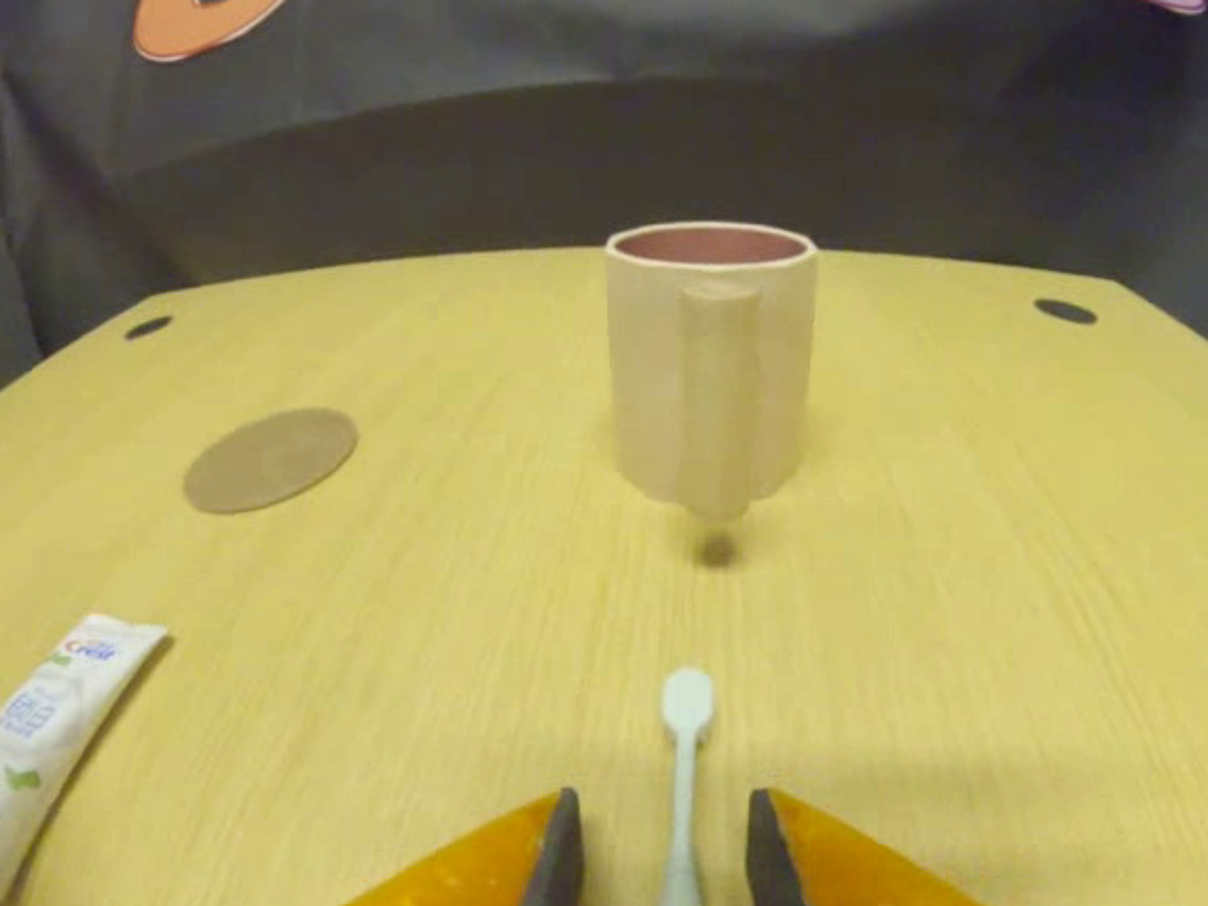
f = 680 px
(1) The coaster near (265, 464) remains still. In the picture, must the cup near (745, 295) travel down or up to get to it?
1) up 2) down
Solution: 2)
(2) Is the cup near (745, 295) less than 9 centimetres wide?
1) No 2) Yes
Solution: 2)
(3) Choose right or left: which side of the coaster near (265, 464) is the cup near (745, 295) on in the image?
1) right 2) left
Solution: 1)
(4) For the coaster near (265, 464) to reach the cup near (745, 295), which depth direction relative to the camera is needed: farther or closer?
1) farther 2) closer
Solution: 2)
